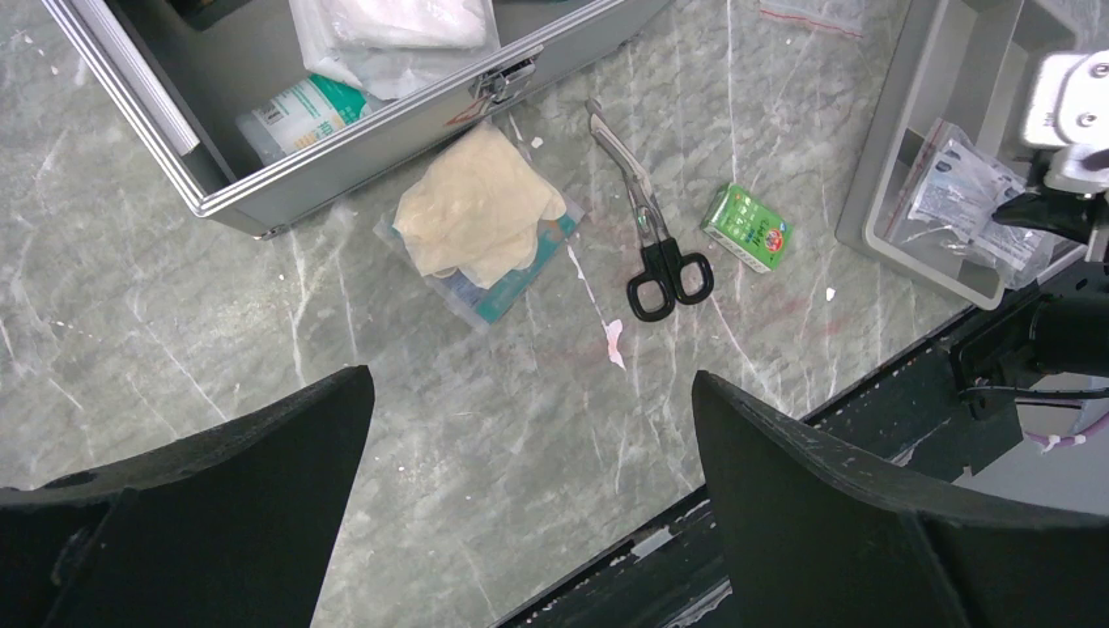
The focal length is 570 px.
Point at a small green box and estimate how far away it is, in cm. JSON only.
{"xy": [740, 223], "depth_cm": 36.4}
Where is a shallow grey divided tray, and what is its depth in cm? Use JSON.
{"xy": [976, 45], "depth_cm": 43.6}
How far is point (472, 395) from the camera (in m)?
0.34
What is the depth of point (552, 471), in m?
0.36
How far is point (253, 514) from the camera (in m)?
0.09
